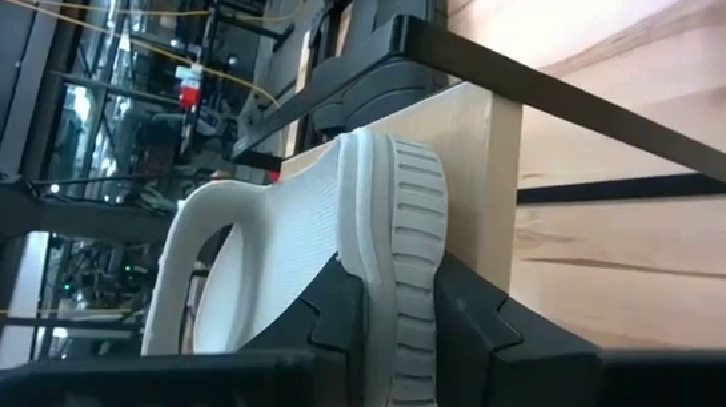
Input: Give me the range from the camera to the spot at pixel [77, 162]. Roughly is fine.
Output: around 421cm
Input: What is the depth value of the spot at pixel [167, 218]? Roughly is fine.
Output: around 55cm
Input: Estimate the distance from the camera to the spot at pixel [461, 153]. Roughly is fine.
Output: around 13cm
